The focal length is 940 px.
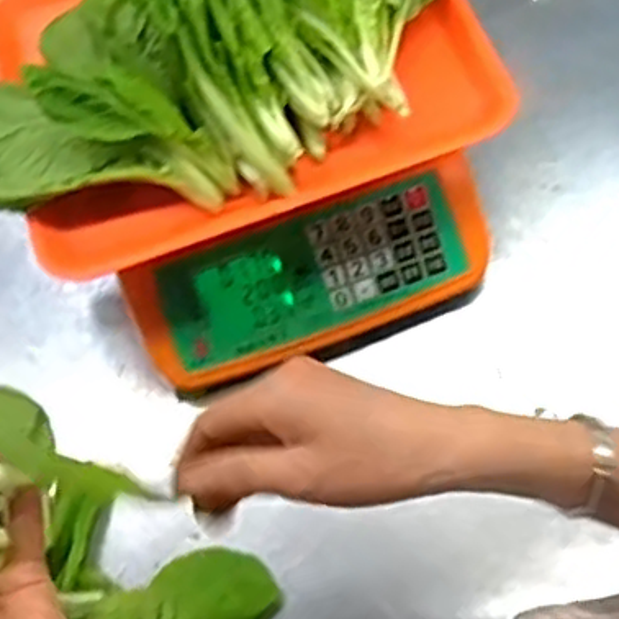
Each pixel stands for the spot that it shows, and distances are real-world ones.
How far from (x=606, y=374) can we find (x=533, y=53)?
26.6 cm

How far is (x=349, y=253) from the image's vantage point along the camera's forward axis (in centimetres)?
59.8

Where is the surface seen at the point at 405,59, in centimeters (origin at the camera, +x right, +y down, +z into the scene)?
(6.2, -16.0, 58.8)

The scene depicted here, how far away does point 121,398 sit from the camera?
2.138 ft

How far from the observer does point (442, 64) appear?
22.82 inches

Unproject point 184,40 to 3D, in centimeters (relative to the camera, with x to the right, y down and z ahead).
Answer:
(-6.8, -14.9, 51.2)

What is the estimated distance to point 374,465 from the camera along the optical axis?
0.397m

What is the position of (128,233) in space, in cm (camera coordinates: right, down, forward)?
(-10.4, -4.5, 55.3)

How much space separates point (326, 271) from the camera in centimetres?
60.0

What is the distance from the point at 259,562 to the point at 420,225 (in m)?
0.233

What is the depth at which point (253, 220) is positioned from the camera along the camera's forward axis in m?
0.548

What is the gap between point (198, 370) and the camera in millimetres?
610

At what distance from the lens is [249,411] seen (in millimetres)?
413

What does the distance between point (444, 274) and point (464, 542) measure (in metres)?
0.169

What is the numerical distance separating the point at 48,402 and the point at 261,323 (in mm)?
157

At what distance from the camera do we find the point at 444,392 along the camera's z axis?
614 millimetres
